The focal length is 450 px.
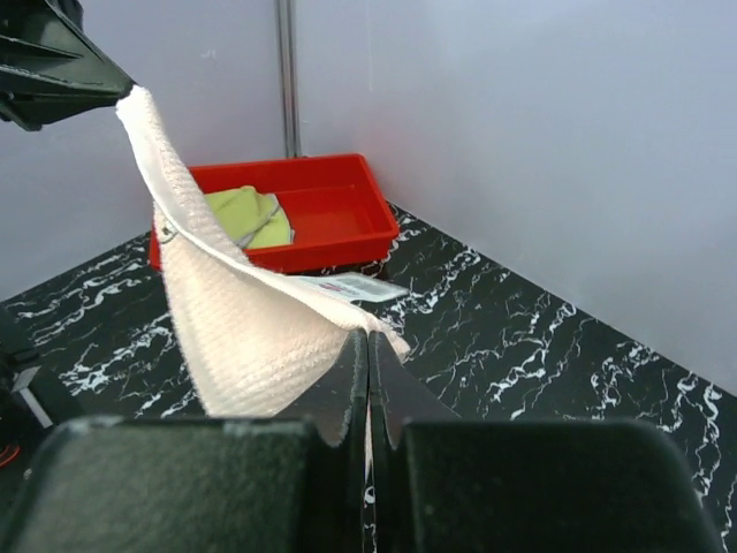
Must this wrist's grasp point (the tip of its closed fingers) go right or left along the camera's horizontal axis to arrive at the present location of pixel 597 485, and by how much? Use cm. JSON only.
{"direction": "right", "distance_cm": 1.7}

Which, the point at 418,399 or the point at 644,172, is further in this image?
the point at 644,172

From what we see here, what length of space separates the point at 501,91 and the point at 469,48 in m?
0.086

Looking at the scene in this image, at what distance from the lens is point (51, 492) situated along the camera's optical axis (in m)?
0.031

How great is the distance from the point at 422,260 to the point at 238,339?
0.738 metres

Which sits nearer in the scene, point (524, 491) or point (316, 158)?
point (524, 491)

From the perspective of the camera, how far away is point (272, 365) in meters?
0.170

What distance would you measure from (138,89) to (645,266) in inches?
29.14

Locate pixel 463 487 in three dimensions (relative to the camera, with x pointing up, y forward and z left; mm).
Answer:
(-14, 31, -6)

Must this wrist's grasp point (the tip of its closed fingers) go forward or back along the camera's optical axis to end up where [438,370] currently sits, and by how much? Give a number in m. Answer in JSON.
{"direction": "forward", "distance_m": 0.574}

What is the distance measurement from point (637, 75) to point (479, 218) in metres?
0.365

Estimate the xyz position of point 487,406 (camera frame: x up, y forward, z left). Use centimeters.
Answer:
(-18.9, 68.4, -17.4)

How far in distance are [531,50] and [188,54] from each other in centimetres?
60.9

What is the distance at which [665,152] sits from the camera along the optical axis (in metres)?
0.614

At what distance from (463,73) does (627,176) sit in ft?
1.012

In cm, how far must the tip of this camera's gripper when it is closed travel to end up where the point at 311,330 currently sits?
2.7

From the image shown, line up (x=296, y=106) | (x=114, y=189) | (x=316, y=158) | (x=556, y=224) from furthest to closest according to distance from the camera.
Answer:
(x=296, y=106) > (x=316, y=158) > (x=114, y=189) > (x=556, y=224)

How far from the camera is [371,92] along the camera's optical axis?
90.4 centimetres

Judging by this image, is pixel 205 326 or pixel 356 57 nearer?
pixel 205 326

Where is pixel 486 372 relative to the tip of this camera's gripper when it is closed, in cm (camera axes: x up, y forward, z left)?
(-12.8, 57.7, -18.5)

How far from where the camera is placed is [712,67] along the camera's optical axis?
53.4 cm

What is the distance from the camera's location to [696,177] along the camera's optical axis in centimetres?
60.6

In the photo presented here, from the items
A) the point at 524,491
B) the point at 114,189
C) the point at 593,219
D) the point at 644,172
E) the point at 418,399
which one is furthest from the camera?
the point at 114,189

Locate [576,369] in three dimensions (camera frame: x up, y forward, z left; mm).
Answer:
(-145, 744, -337)

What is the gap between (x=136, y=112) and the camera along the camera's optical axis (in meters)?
0.250

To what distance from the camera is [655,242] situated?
2.258 feet

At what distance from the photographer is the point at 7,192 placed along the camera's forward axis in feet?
2.386
